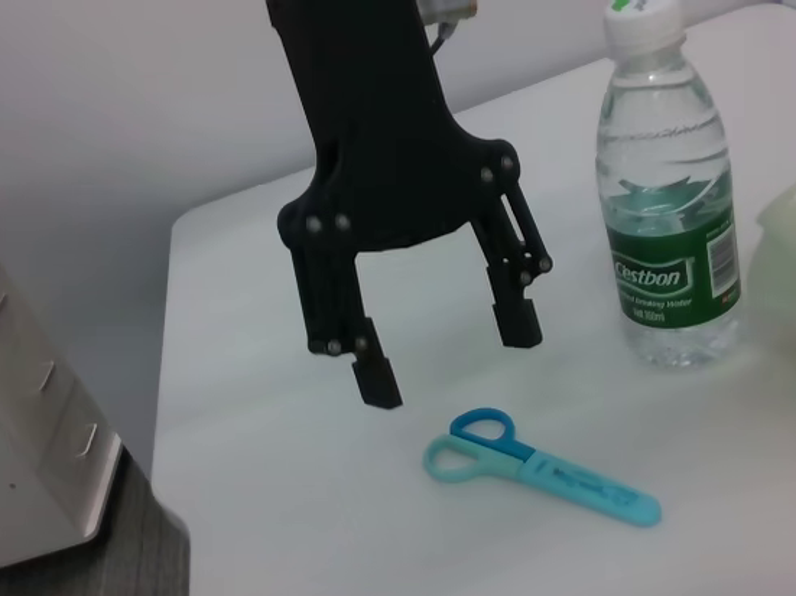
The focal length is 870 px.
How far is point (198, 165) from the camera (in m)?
0.793
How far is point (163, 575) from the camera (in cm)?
155.9
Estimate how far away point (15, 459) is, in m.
1.529
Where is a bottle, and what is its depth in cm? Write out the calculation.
Location: (671, 189)
Edge pixels: (598, 188), (731, 176)
Apparent span = √((731 − 598)² + (188 − 176)²) = 134 px
Actual span ≈ 5.8 cm
Distance = focal length × actual span ÷ apparent span = 870 × 5.8 ÷ 134 = 37.7 cm
